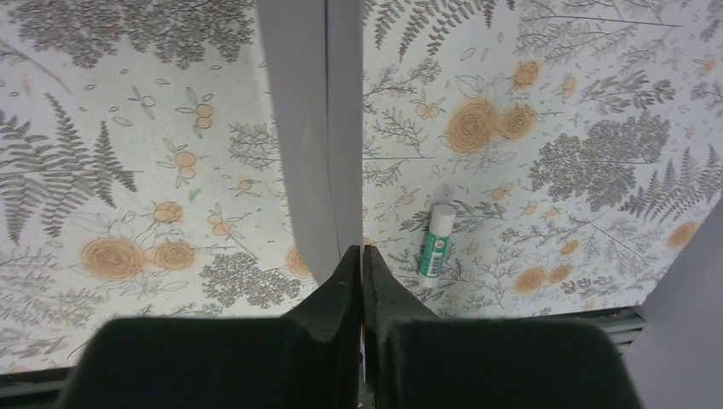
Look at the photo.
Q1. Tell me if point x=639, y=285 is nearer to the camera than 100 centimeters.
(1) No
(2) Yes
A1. (2) Yes

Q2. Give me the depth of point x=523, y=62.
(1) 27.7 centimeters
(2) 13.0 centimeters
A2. (1) 27.7 centimeters

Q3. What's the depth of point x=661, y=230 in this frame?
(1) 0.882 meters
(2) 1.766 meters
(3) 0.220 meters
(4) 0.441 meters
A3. (4) 0.441 meters

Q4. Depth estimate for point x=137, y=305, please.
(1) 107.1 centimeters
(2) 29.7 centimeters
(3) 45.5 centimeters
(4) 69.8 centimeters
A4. (2) 29.7 centimeters

